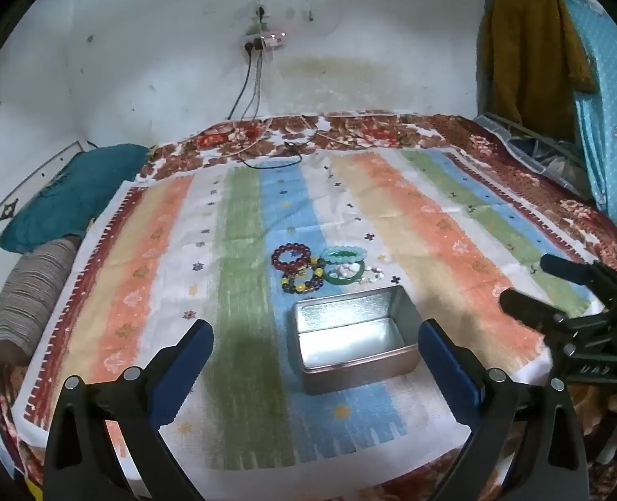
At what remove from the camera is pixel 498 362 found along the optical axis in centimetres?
24.6

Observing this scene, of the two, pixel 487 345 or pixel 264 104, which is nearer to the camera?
pixel 487 345

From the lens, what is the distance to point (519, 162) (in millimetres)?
830

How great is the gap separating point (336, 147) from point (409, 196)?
0.395 metres

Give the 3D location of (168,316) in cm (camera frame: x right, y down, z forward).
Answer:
(-22.1, 10.4, 34.3)

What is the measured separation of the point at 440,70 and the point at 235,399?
149.1 centimetres

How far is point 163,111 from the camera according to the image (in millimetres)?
850

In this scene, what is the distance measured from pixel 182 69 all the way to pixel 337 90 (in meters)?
0.694

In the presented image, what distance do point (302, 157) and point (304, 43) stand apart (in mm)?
557

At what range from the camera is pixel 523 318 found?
4.21 inches

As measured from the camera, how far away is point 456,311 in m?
0.330

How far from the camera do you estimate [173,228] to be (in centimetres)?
53.2

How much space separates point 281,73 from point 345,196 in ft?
2.309

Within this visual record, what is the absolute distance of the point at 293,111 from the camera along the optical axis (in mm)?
991

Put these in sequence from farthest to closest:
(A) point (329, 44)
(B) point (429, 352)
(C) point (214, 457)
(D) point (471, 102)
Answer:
(D) point (471, 102), (A) point (329, 44), (C) point (214, 457), (B) point (429, 352)

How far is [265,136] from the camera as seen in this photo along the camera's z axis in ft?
3.089

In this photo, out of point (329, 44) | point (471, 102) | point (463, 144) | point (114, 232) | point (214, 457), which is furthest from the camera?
point (471, 102)

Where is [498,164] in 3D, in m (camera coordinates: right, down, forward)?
(0.827, -0.379, 0.822)

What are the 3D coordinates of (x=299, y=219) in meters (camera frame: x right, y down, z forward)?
(-0.019, -0.066, 0.532)

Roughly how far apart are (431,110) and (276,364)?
134.1 centimetres

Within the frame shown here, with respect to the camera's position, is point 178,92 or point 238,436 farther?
point 178,92

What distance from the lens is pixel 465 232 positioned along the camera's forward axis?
48.5 cm

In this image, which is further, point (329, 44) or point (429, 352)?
point (329, 44)
